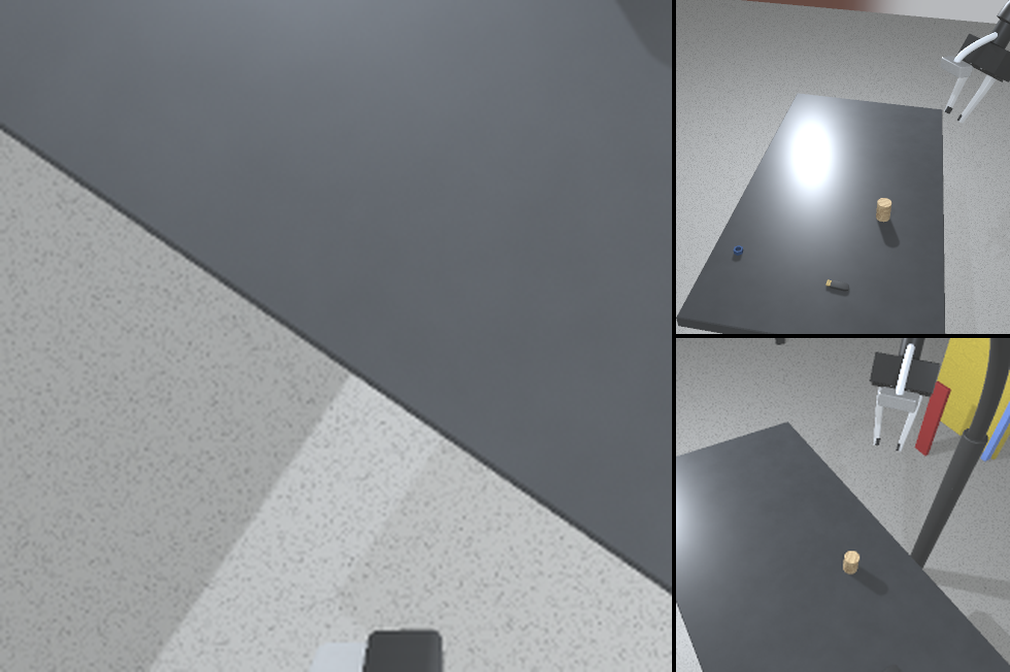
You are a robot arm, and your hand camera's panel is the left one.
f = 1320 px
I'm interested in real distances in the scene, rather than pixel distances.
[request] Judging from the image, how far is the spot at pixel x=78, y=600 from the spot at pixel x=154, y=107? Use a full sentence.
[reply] Measured in 3D, the distance from the spot at pixel x=78, y=600 to the spot at pixel x=154, y=107 is 41.8 in.
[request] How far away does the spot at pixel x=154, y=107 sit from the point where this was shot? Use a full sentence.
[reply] From the lens, the spot at pixel x=154, y=107 is about 15.3 in away.
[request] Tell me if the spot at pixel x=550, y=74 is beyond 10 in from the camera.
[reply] yes
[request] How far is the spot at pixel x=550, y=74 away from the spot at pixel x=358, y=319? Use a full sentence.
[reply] As the crow flies, the spot at pixel x=550, y=74 to the spot at pixel x=358, y=319 is 3.4 in.
